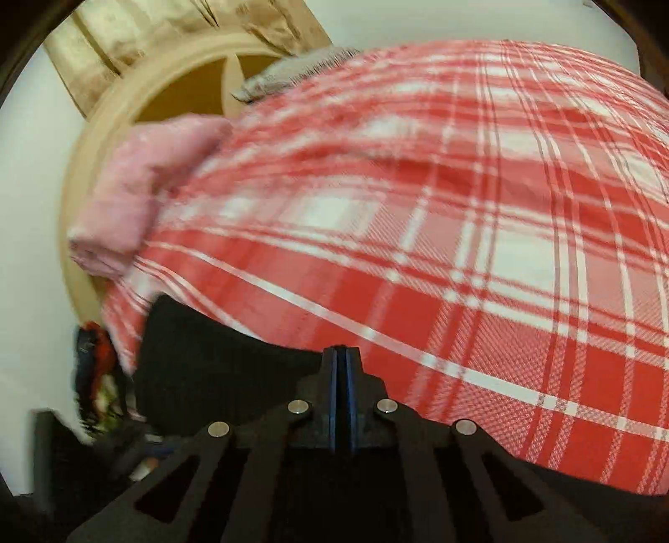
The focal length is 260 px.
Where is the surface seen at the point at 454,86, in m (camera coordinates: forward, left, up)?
(0.290, -0.191, 0.327)

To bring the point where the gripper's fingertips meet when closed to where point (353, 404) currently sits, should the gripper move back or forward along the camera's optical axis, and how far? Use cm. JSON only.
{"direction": "back", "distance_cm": 4.9}

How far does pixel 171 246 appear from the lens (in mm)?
361

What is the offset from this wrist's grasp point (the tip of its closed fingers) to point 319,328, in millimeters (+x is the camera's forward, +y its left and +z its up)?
(33, 12, 10)

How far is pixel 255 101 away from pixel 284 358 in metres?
1.220

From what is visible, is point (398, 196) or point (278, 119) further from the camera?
point (278, 119)

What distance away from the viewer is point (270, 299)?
0.193 m

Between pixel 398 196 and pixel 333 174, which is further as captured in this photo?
pixel 333 174

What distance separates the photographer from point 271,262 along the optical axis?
8.45 inches

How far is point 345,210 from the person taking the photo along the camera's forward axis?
0.211 metres

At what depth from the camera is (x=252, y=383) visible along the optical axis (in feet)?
0.494

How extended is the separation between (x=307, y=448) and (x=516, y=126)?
337 mm

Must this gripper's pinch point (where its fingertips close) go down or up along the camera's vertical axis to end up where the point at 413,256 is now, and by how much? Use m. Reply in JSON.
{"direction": "up", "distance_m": 0.057}

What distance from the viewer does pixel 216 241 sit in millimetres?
284

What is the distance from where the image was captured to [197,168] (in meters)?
0.587

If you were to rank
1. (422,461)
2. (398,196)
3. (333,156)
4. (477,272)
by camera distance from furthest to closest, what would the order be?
(333,156) > (398,196) > (477,272) > (422,461)

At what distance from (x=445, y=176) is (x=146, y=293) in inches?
17.20

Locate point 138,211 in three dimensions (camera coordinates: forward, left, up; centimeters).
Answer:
(43.4, 45.0, 17.1)

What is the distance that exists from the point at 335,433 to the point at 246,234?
235 mm

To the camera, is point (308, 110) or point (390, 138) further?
point (308, 110)

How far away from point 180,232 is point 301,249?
29.4cm

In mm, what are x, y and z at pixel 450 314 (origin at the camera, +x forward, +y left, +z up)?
(134, -64, -16)

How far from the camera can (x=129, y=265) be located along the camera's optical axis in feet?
1.483

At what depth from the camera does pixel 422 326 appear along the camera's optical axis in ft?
0.452

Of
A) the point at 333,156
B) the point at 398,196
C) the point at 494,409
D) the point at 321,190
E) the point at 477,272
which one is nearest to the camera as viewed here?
the point at 494,409

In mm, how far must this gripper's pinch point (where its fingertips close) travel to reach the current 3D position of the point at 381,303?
45

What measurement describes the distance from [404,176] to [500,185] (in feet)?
0.278
